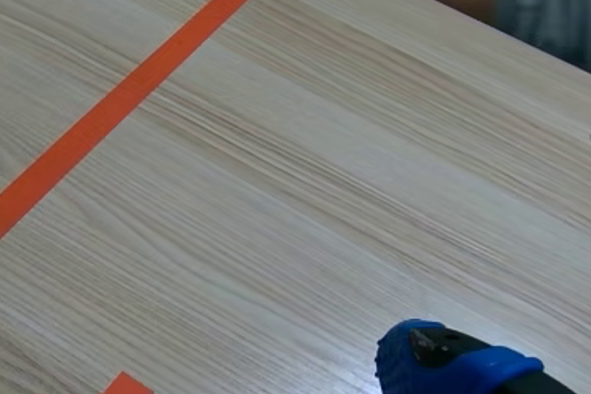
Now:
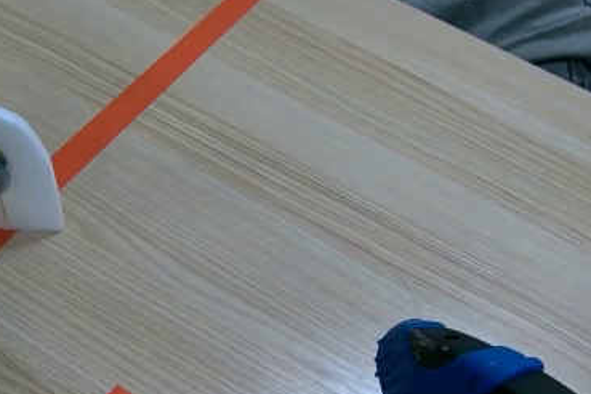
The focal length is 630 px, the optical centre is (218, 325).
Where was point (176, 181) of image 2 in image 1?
[180, 168]
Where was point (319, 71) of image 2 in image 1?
[323, 57]
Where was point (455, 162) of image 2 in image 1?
[460, 148]
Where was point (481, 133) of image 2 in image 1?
[486, 119]
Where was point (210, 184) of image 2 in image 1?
[214, 171]
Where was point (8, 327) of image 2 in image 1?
[13, 314]
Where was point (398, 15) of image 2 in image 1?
[402, 0]
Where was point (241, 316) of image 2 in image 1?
[245, 302]
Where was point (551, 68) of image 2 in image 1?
[557, 53]
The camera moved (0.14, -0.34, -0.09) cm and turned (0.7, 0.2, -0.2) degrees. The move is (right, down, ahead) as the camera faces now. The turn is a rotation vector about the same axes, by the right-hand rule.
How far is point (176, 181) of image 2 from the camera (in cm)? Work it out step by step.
Match in image 1: (180, 168)
Lens distortion: small
Without the rotation = (180, 168) rotated by (-0.7, -0.2, 0.2) degrees = (178, 176)
Disparity in y = 176 − 181 = -5 px, too small to triangulate
Estimated depth ≈ 37.5 cm
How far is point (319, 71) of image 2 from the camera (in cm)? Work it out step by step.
Match in image 1: (323, 57)
Lens distortion: small
Without the rotation = (323, 57) rotated by (-0.7, -0.2, 0.2) degrees = (321, 67)
Disparity in y = 67 − 71 = -4 px, too small to triangulate
Estimated depth ≈ 43.8 cm
